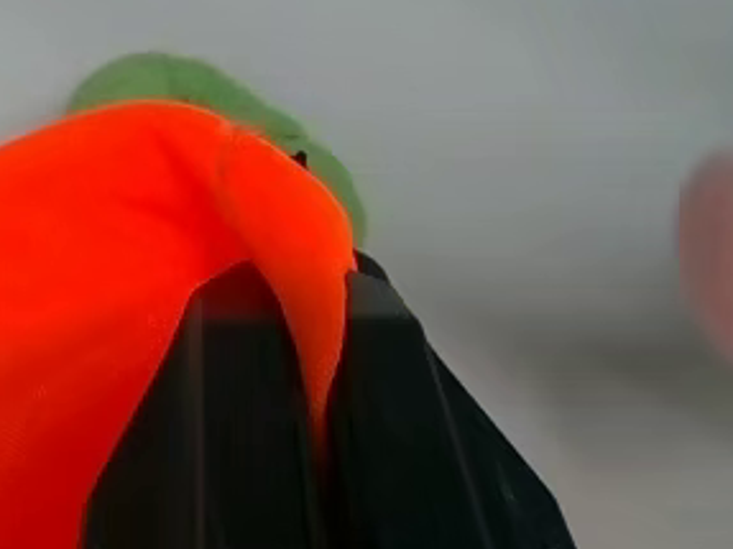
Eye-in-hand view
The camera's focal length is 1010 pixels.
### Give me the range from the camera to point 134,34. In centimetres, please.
About 25.1 cm

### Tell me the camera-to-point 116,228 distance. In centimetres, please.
About 11.2 cm

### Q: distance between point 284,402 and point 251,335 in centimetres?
About 0.7 cm

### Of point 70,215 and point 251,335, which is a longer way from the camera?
Point 70,215

